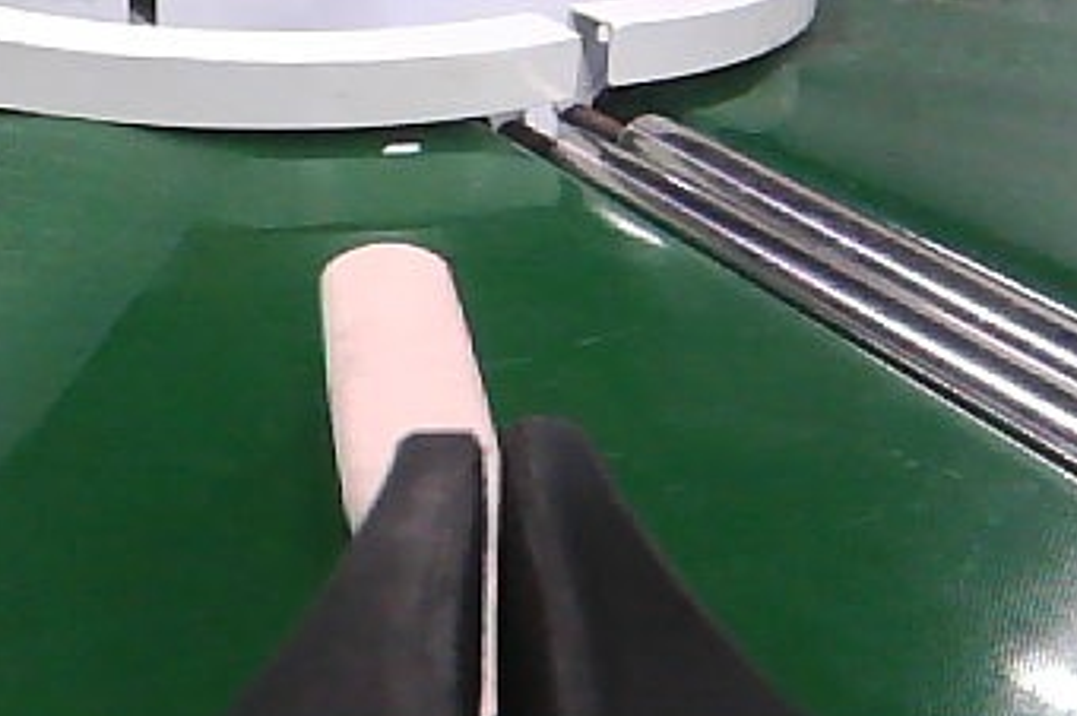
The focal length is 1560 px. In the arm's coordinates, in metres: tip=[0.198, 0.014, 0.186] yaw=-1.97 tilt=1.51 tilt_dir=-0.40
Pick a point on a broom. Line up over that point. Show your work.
Broom: pixel (403, 343)
Where the gripper would land: below the image
Gap right in the image ≈ -0.006 m
Gap up in the image ≈ 0.248 m
Image right, in the arm's axes = (cos(yaw), sin(yaw)) = (cos(-1.97), sin(-1.97)) = (-0.389, -0.921)
Image up, in the arm's axes = (-sin(yaw), cos(yaw)) = (0.921, -0.389)
Move = gap right × image right + gap up × image up = -0.006 × (-0.389, -0.921) + 0.248 × (0.921, -0.389) = (0.231, -0.091) m
Target = tip + move = (0.198, 0.014) + (0.231, -0.091) = (0.429, -0.077) m
Length of the move = √(0.231² + (-0.091)²) = 0.248 m
Lined up already (within 0.02 m)? 0.248 ≥ 0.02, so no
